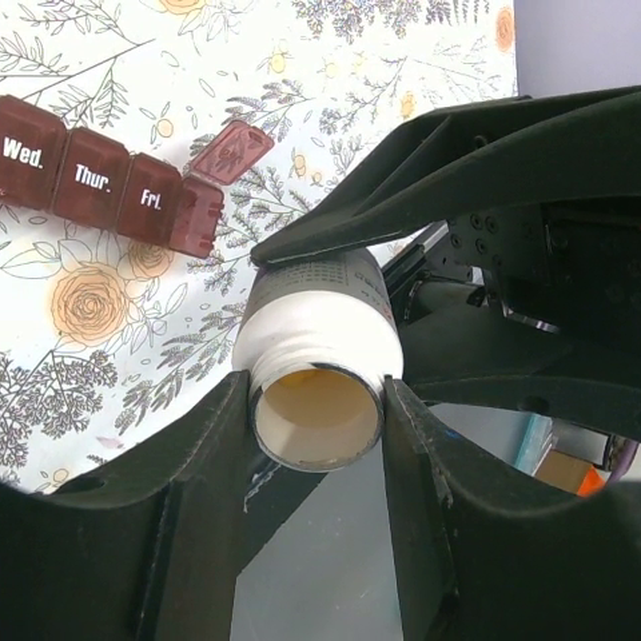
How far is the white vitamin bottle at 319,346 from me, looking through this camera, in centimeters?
13.3 centimeters
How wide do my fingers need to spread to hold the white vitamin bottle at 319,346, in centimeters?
4.2 centimeters
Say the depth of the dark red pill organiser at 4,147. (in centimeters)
19.9 centimeters
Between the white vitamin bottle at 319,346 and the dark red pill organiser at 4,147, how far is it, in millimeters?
156 millimeters
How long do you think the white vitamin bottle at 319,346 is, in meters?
0.062 meters
